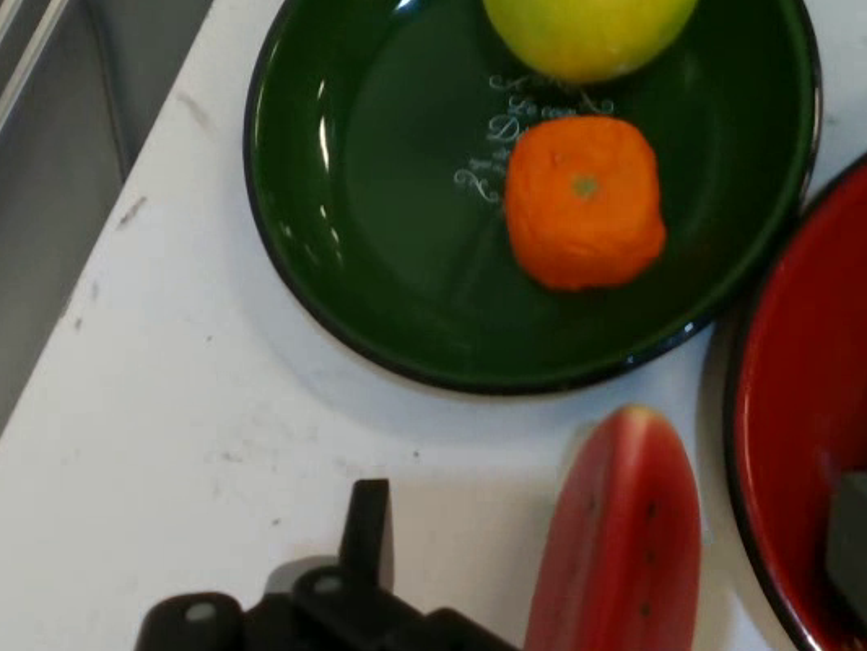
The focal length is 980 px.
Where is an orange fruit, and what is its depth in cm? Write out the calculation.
Position in the image: (586, 204)
Edge pixels: (571, 115), (593, 288)
Span in pixels = √((593 − 571)² + (288 − 115)²) = 174 px
True span ≈ 6.4 cm
Distance = focal length × true span / span in pixels = 980 × 6.4 / 174 = 36.0 cm
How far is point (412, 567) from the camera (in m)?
0.385
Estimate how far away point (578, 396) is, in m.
0.384
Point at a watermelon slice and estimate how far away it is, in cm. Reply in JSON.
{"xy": [620, 500], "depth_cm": 28.9}
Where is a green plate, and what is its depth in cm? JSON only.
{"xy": [378, 158], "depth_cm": 42.3}
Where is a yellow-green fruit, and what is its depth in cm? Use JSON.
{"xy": [591, 0], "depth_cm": 34.6}
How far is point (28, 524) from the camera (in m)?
0.427
